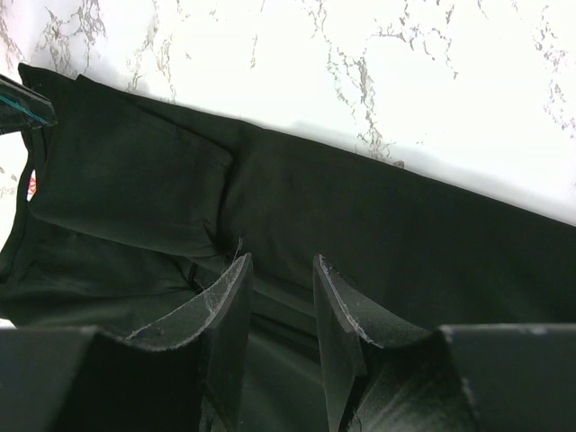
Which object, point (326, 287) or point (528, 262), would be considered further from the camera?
point (528, 262)

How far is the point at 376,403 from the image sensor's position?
0.058 meters

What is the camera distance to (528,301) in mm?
192

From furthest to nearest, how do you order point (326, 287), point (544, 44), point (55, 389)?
point (544, 44)
point (326, 287)
point (55, 389)

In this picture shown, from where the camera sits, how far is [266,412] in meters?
0.249

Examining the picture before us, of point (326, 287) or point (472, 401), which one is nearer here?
point (472, 401)

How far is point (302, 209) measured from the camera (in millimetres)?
230

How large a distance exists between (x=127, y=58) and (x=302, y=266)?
20.9cm

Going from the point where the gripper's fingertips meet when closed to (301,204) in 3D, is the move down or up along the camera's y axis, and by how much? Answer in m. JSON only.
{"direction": "up", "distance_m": 0.029}

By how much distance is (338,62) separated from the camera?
0.720 ft

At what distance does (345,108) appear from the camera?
221mm

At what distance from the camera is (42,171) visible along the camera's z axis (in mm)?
293

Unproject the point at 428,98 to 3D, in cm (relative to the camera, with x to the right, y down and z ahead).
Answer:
(8.3, -6.9, 20.5)

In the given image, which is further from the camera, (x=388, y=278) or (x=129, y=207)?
(x=129, y=207)

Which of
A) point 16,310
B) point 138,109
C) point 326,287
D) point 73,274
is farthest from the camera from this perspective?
point 16,310

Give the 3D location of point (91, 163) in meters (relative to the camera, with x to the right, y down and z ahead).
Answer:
(-0.155, -0.043, 0.278)

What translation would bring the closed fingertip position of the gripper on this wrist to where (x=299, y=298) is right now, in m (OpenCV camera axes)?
(0.010, 0.033, 0.083)

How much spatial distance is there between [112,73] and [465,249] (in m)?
0.285

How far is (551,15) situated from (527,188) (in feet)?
0.296

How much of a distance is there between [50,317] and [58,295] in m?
0.019

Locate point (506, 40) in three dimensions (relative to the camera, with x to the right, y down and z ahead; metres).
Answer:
(0.120, -0.097, 0.190)

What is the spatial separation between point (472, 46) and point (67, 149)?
0.298 metres

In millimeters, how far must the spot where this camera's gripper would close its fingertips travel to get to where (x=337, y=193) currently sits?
87

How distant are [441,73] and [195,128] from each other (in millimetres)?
163

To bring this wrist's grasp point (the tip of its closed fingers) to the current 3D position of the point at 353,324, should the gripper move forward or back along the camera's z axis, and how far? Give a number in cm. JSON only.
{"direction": "back", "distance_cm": 7.0}

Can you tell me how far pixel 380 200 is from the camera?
0.212 meters

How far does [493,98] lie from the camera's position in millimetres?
194
